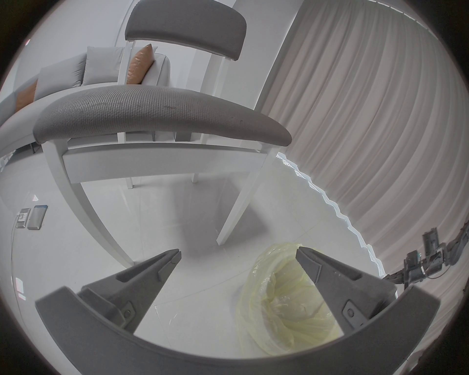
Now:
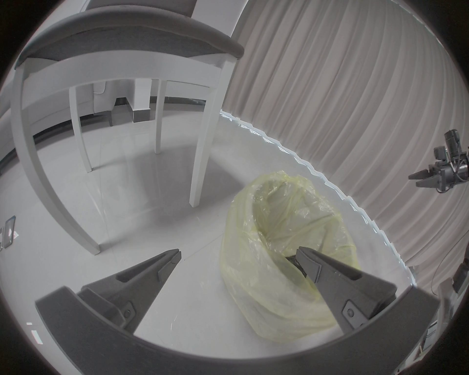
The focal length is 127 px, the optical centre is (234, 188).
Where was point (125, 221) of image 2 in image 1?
[159, 245]
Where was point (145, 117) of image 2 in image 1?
[186, 138]
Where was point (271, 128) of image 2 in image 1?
[304, 163]
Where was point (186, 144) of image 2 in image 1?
[222, 177]
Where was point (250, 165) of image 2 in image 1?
[277, 206]
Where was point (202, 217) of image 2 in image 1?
[224, 255]
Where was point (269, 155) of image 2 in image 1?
[297, 194]
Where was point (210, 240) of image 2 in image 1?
[228, 277]
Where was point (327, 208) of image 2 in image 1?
hidden
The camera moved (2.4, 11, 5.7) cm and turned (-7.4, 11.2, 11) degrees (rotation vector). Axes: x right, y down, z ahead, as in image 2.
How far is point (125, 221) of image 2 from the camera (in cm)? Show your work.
In image 1: (159, 245)
Lens distortion: too large to triangulate
Depth by eye ≈ 29.2 cm
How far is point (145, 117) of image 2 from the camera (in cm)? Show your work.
In image 1: (186, 138)
Lens distortion: too large to triangulate
Depth by eye ≈ 77.0 cm
